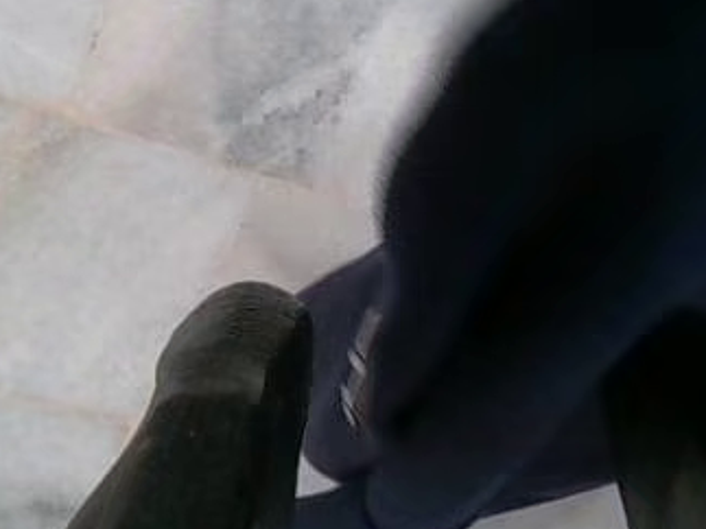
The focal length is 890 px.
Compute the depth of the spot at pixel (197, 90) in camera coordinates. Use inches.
29.8in
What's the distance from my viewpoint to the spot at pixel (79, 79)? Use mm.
749mm
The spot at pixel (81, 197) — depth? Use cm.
72.7cm
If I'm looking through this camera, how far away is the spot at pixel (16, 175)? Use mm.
725mm
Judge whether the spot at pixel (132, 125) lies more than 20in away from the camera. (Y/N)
Y
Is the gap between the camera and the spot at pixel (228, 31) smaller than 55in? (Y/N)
Y
